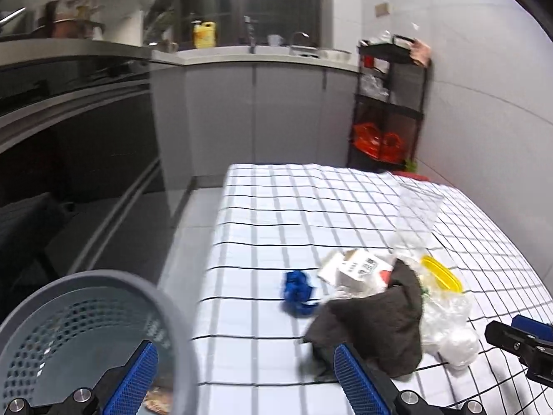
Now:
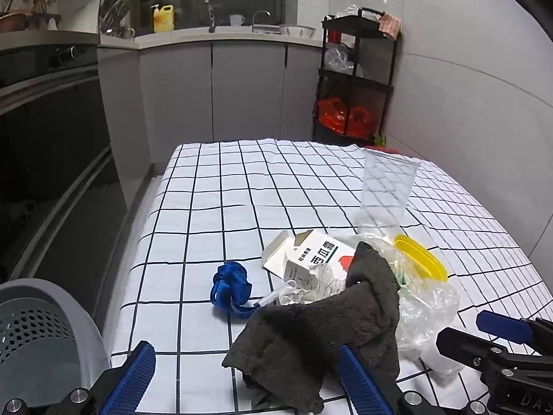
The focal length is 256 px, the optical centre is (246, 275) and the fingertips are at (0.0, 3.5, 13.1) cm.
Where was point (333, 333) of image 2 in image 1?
[378, 321]
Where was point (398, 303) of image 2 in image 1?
[422, 306]
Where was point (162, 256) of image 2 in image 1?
[235, 262]
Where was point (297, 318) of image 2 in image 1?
[354, 309]
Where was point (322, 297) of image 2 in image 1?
[371, 294]
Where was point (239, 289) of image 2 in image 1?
[305, 290]
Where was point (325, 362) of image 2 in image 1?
[370, 346]
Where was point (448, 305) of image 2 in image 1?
[461, 311]
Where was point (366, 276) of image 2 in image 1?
[400, 282]
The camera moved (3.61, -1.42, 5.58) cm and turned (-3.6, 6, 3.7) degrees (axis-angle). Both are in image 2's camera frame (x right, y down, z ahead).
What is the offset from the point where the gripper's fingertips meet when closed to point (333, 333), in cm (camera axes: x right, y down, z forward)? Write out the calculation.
Same point in image 1: (378, 321)
Lens distortion: large, but it mostly cancels out here
Without the rotation = (378, 321) rotated by (3.6, -6, -3.7) degrees = (347, 296)
Shift in y = 296 - 333 = -37 px
Pixels from centre = 296 - 275 = 21 px
Depth = (focal length × move down - pixels from centre × move ahead) / shift = (256 × (-1.42) - 21 × 5.58) / (-37) = (-363.52 - 117.18) / (-37) = -480.7 / (-37) = 13.0 cm
Right of the camera ≈ 4.7 cm
Down from the camera ≈ 3.1 cm
From the fingertips = (right, down, depth) - fingertips = (4.7, 3.1, 13.0) - (0.0, 3.5, 13.1) = (4.7, -0.4, -0.1) cm
Between the fingers? maybe
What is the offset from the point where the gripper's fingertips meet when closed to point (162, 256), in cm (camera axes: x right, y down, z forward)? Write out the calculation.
Same point in image 1: (235, 262)
Lens distortion: too large to triangulate
Depth ≈ 24.5 cm
Right of the camera ≈ -8.4 cm
Down from the camera ≈ -1.9 cm
From the fingertips = (right, down, depth) - fingertips = (-8.4, -1.9, 24.5) - (0.0, 3.5, 13.1) = (-8.4, -5.4, 11.4) cm
Between the fingers? no
